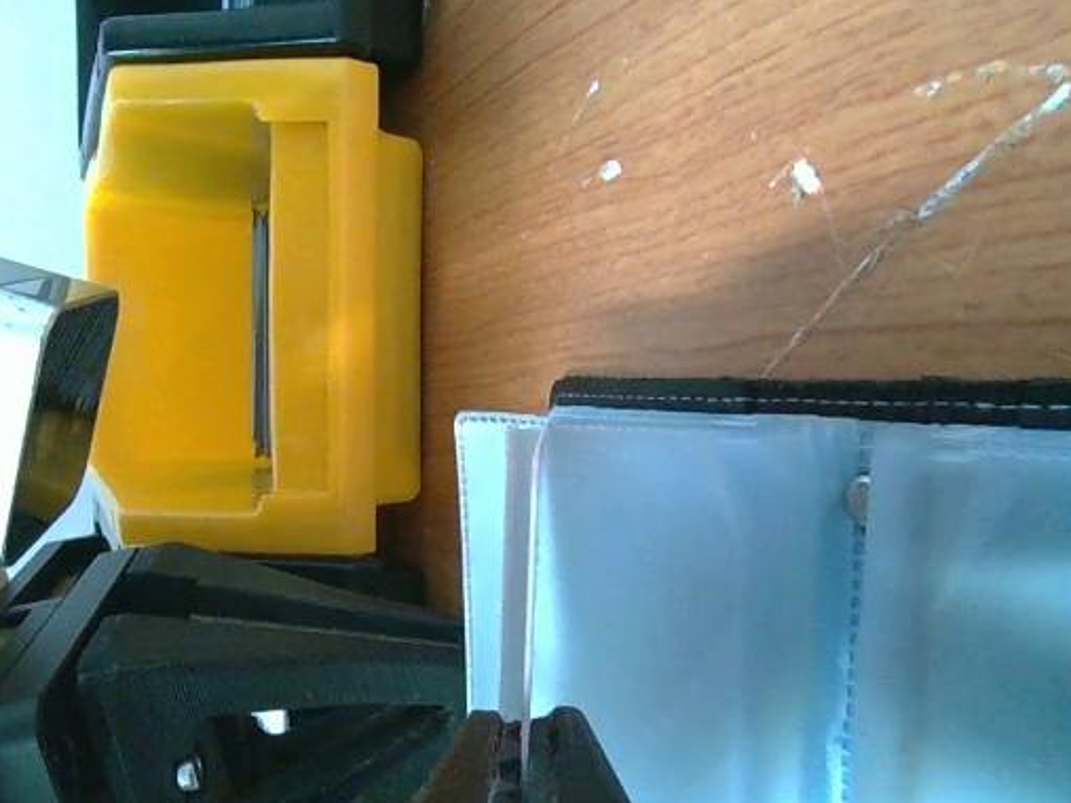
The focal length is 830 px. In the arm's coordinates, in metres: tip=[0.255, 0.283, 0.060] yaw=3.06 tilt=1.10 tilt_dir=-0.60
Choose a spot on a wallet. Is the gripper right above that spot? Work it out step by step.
Wallet: pixel (867, 628)
Going straight down, the gripper lands at: (749, 695)
Offset right in the picture ≈ 0.015 m
Offset up in the picture ≈ 0.011 m
Picture right, in the arm's axes = (cos(yaw), sin(yaw)) = (cos(3.06), sin(3.06)) = (-0.997, 0.082)
Picture up, in the arm's axes = (-sin(yaw), cos(yaw)) = (-0.082, -0.997)
Move = offset right × picture right + offset up × picture up = 0.015 × (-0.997, 0.082) + 0.011 × (-0.082, -0.997) = (-0.016, -0.010) m
New position = tip + move = (0.255, 0.283) + (-0.016, -0.010) = (0.239, 0.273) m
Length of the move = √((-0.016)² + (-0.010)²) = 0.019 m
Lined up (within 0.02 m)? 0.019 < 0.02, so yes
